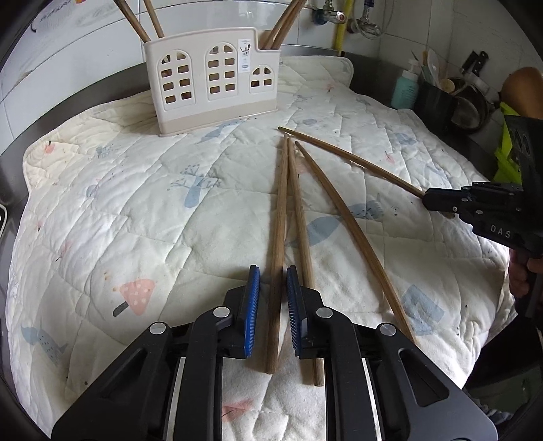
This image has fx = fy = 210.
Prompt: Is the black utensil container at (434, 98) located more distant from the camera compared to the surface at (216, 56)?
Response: Yes

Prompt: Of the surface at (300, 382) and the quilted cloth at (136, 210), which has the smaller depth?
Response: The surface at (300, 382)

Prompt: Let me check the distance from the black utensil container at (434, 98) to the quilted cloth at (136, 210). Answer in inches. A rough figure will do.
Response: 24 inches

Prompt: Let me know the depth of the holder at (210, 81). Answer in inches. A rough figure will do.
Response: 9 inches

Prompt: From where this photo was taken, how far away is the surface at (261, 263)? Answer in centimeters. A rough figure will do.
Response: 13 centimeters

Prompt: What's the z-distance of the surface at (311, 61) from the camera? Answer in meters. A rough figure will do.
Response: 0.37 meters

